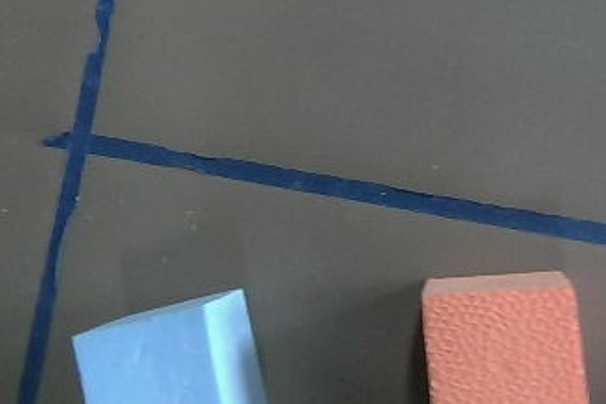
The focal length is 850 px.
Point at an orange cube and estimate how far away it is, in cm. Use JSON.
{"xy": [504, 355], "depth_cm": 32.8}
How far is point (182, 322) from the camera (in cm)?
34.7
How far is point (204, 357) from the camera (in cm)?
34.4
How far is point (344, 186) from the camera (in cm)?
40.4
